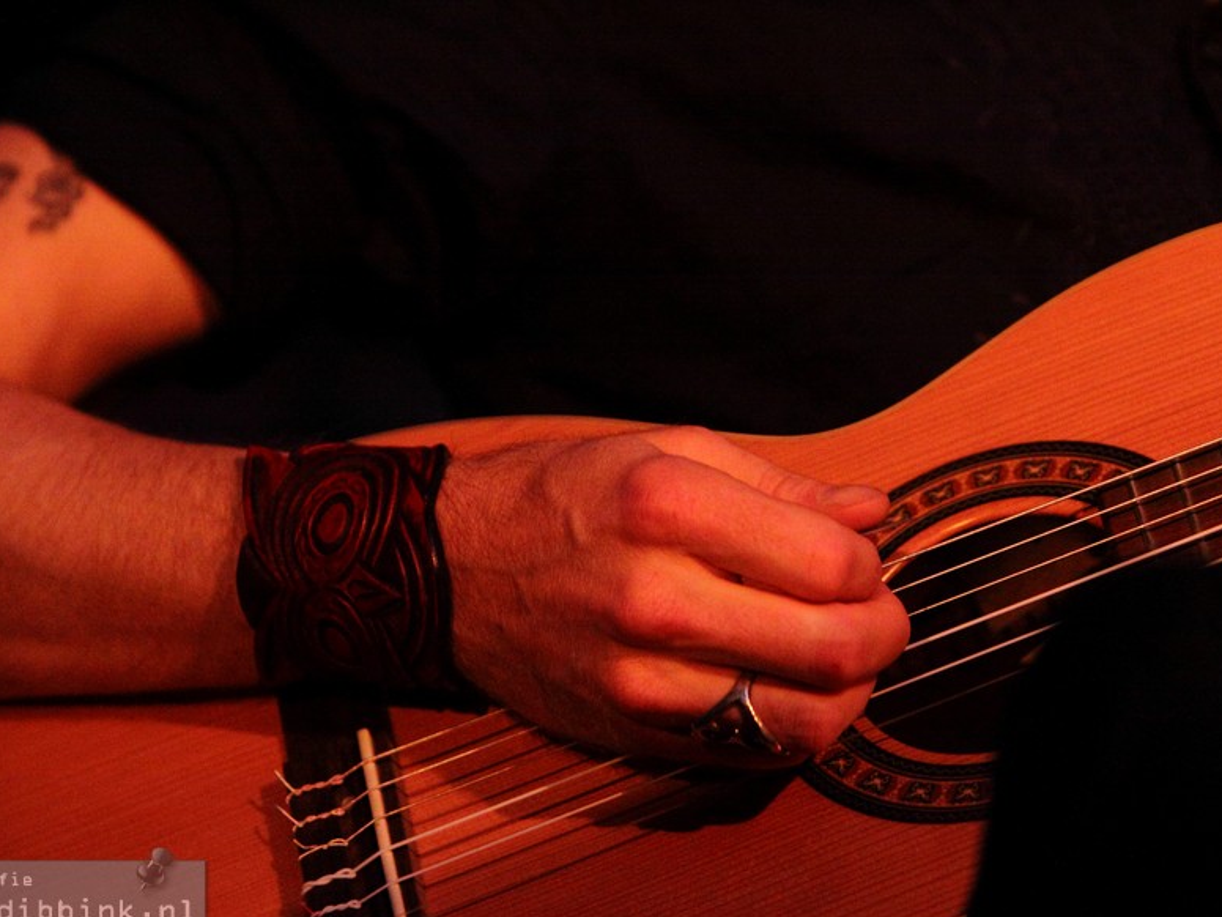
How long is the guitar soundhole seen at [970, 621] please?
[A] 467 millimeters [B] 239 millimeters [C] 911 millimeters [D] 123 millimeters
[D]
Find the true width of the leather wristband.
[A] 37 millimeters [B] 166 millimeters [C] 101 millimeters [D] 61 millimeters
[D]
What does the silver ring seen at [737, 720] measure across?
21 millimeters
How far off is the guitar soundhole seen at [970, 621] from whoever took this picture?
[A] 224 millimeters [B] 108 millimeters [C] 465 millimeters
[C]
